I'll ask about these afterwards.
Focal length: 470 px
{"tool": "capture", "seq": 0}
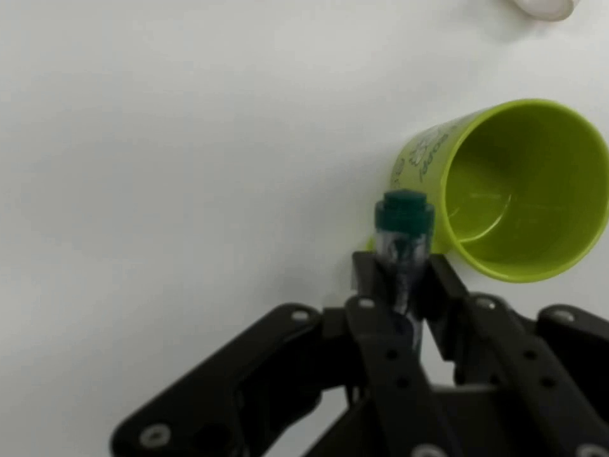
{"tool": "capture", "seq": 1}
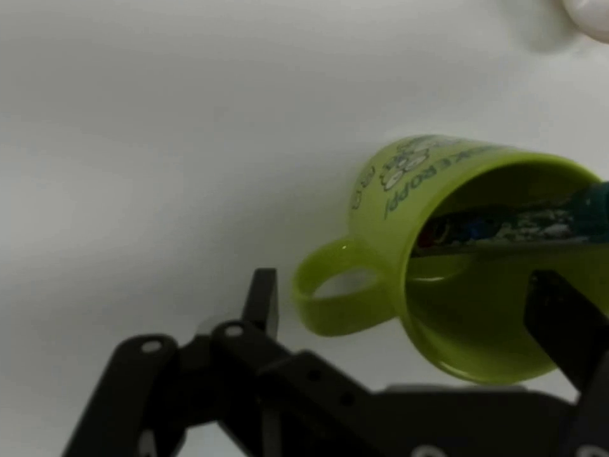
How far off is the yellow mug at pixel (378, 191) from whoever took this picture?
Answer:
Judging by eye, the yellow mug at pixel (378, 191) is 0.197 m from the camera.
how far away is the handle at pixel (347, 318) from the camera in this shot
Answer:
Looking through the camera, the handle at pixel (347, 318) is about 0.188 m away.
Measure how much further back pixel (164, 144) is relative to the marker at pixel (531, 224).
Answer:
From the viewpoint, pixel (164, 144) is farther than the marker at pixel (531, 224) by approximately 0.063 m.
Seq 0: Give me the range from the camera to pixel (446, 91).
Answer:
From where the picture was taken, pixel (446, 91) is about 0.302 m away.
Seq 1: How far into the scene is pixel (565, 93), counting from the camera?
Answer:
Along the camera's viewing axis, pixel (565, 93) is 0.242 m out.
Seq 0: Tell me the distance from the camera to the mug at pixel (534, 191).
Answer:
The distance between the lens and the mug at pixel (534, 191) is 0.272 m.
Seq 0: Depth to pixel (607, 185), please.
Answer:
Looking through the camera, pixel (607, 185) is about 0.215 m away.
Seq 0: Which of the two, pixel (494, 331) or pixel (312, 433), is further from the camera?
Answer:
Of pixel (494, 331) and pixel (312, 433), the camera is farther from pixel (312, 433).
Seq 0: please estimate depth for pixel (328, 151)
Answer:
Seen from the camera, pixel (328, 151) lies at a depth of 0.301 m.
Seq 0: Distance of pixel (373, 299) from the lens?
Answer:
The depth of pixel (373, 299) is 0.129 m.
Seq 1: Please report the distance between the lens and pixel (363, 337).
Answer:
The z-distance from the camera to pixel (363, 337) is 0.271 m.
